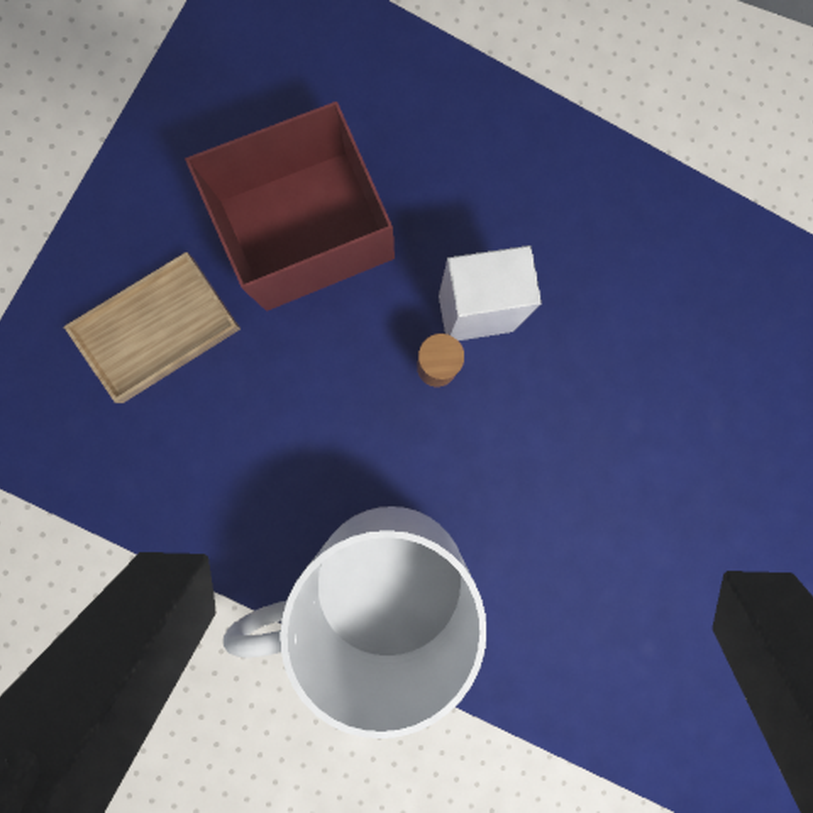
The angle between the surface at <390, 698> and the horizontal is 90°.
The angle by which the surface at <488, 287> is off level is 0°.
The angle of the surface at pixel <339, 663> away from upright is 0°.
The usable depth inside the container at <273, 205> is 5.9 centimetres.
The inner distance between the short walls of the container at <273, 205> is 8.2 centimetres.
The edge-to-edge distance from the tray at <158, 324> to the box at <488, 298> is 12.3 centimetres.
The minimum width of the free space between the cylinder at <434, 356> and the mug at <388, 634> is 7.7 centimetres.
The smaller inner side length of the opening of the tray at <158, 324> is 4.9 centimetres.
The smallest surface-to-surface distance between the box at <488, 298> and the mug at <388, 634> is 10.6 centimetres.
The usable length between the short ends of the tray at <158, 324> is 7.8 centimetres.
